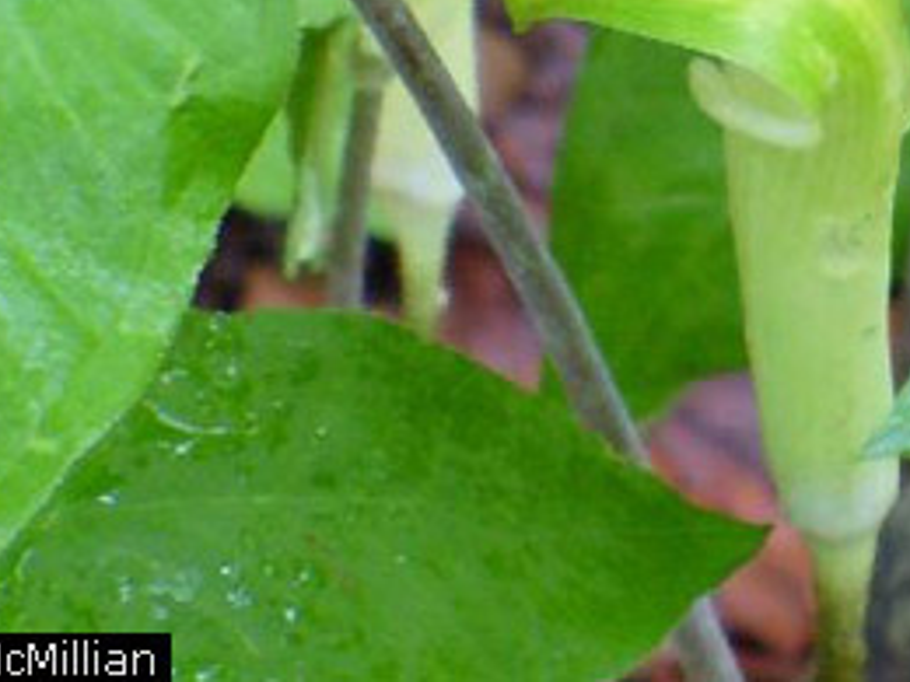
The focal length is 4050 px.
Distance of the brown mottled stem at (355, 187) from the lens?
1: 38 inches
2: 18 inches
2

